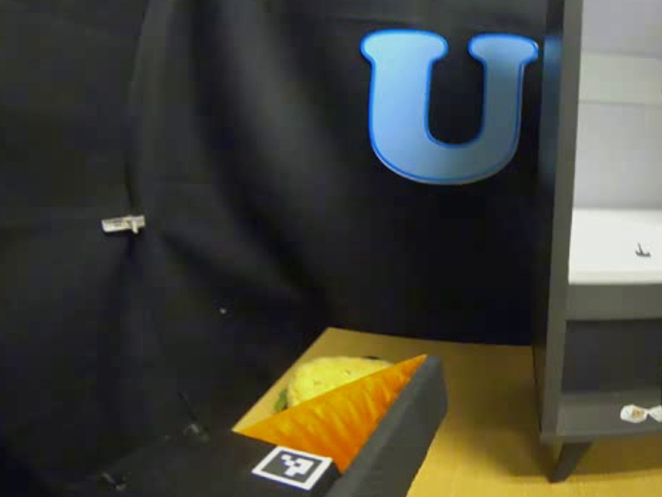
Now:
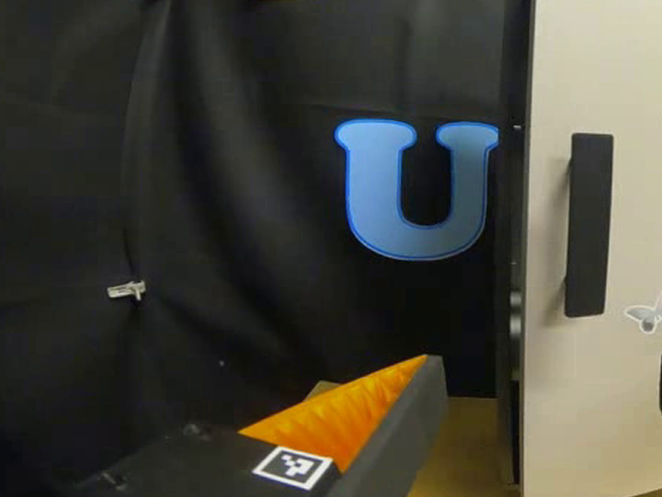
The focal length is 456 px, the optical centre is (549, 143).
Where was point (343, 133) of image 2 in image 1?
[369, 44]
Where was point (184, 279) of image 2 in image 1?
[188, 212]
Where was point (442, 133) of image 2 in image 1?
[476, 45]
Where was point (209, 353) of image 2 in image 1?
[209, 296]
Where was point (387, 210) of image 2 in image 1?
[413, 127]
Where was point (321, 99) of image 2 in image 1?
[348, 12]
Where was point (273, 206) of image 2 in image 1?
[289, 127]
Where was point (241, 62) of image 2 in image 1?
out of view
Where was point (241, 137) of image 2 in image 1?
[260, 56]
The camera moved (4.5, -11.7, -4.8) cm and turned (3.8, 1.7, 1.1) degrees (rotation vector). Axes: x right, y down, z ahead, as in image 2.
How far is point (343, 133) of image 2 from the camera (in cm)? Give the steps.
In image 1: (369, 44)
Lens distortion: too large to triangulate
Estimated depth ≈ 81.5 cm
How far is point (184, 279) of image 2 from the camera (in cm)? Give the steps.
In image 1: (188, 212)
Lens distortion: too large to triangulate
Estimated depth ≈ 72.1 cm
